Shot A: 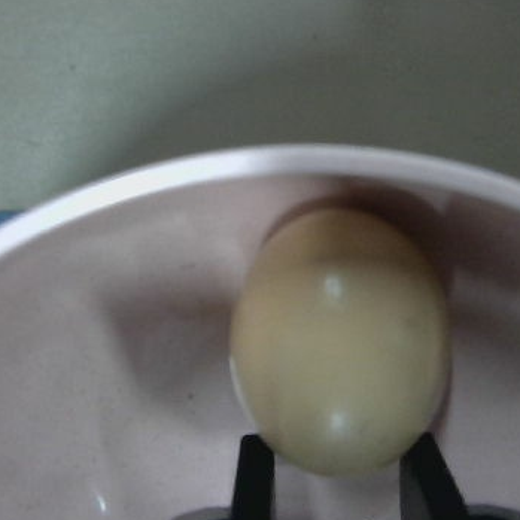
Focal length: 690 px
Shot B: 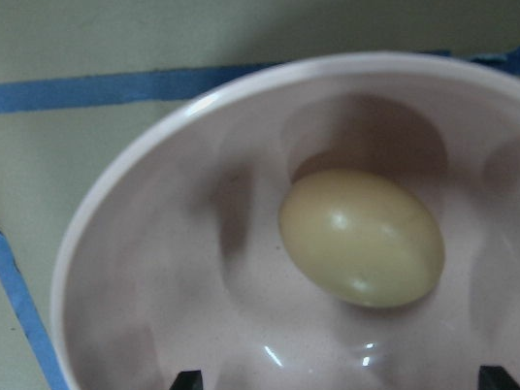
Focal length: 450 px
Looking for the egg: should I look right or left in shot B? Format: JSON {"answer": "right"}
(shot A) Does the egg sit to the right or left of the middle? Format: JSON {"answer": "right"}
